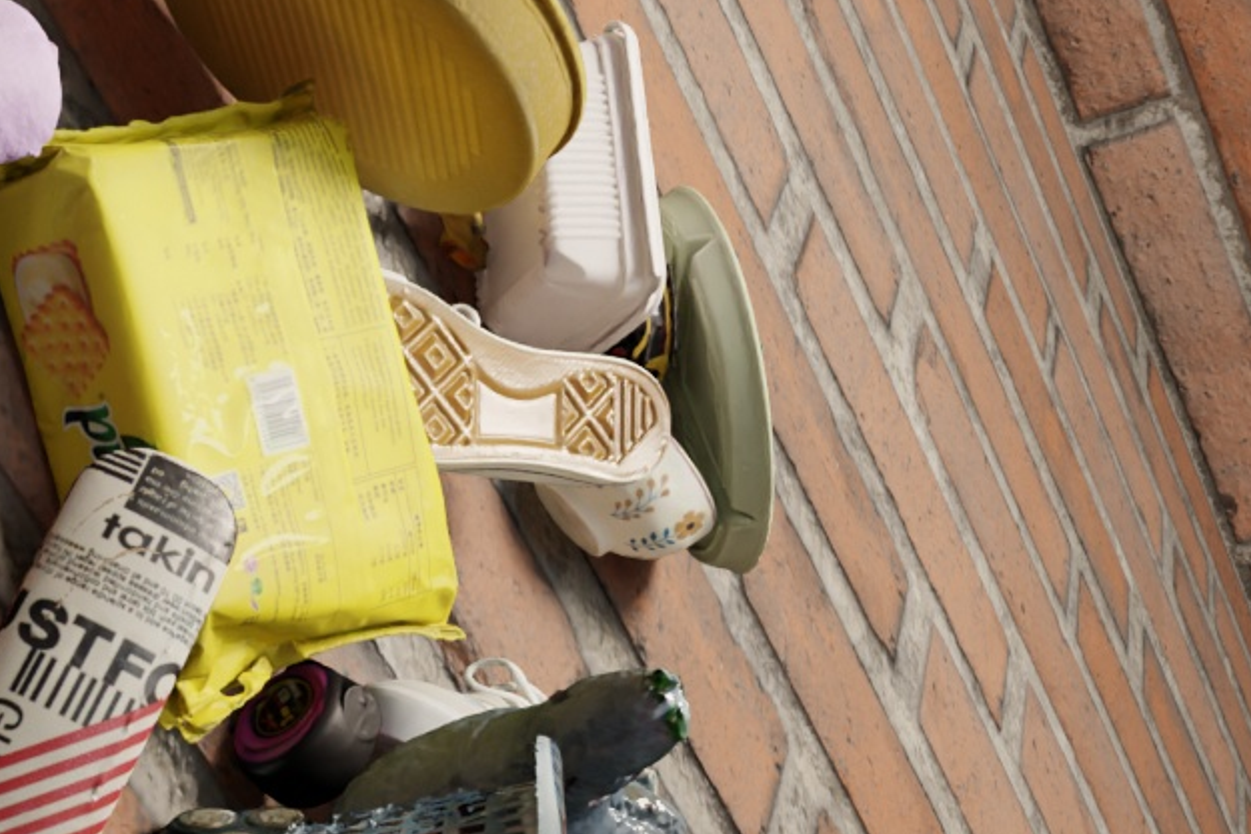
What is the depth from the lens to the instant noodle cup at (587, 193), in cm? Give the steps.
Edge pixels: (610, 23), (608, 351)
Actual span parallel to the image plane ~ 18.1 cm
Span in pixels = sqrt((610 - 608)**2 + (351 - 23)**2) = 328 px
Focal length ~ 1840 px
Distance from the camera = focal length * actual span / span in pixels = 1840 * 18.1 / 328 = 101.5 cm
